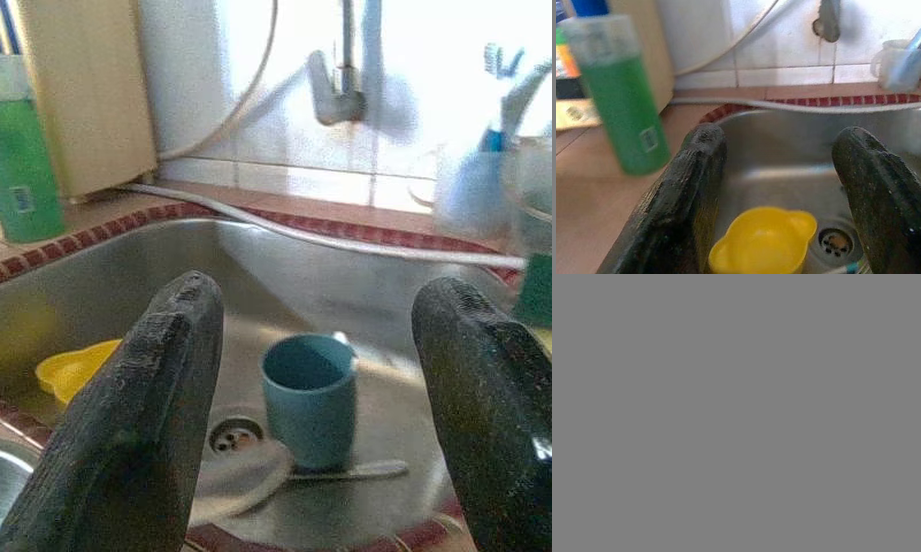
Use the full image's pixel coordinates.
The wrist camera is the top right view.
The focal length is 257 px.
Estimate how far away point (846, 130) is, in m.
0.103
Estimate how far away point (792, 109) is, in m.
0.428
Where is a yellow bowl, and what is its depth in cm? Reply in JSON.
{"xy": [763, 241], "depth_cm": 34.5}
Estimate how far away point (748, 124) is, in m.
0.443
